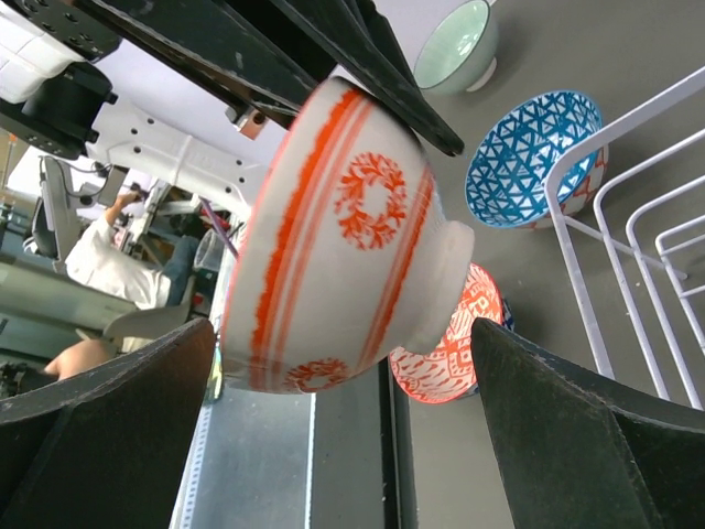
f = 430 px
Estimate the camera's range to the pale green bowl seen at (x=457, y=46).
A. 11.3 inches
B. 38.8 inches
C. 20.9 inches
C
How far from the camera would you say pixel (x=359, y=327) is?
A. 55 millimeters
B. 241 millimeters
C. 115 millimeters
C
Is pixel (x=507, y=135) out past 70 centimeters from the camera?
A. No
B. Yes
A
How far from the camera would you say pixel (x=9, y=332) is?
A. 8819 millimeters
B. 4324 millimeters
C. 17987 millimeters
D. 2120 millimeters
B
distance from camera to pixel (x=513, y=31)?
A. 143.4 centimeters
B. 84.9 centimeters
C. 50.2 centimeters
C
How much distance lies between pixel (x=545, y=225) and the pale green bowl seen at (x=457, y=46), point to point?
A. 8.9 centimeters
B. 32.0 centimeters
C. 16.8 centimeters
B
